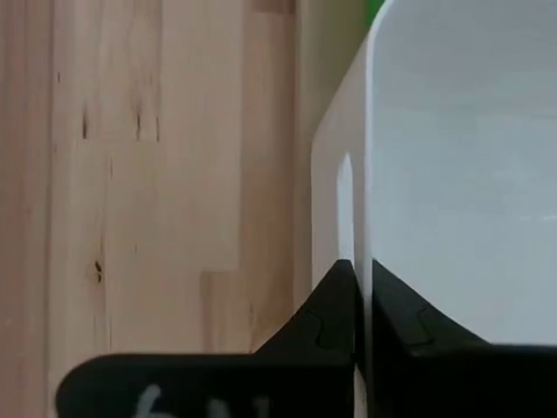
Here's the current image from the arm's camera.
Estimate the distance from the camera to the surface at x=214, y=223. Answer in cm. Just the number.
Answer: 21.7
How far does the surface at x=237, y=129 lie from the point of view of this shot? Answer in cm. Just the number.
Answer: 22.3
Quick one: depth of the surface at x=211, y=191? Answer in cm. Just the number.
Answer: 21.8
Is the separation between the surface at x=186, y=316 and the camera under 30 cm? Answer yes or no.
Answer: yes
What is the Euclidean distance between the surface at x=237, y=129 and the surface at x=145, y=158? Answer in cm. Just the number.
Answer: 5.3
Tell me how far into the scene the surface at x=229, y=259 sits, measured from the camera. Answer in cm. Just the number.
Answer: 21.7
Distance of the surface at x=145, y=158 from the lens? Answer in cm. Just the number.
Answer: 21.4
